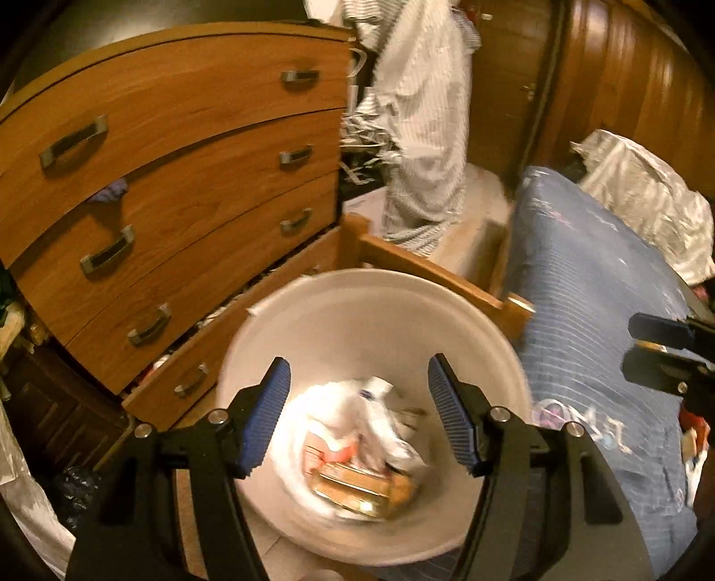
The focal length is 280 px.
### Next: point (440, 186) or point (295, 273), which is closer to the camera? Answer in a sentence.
Of point (440, 186) and point (295, 273), the one in front from the camera's view is point (295, 273).

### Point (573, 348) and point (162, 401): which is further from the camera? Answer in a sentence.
Between point (573, 348) and point (162, 401), the greater distance from the camera belongs to point (162, 401).

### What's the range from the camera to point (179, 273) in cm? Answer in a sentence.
As far as I can tell, point (179, 273) is 44.0 cm from the camera.

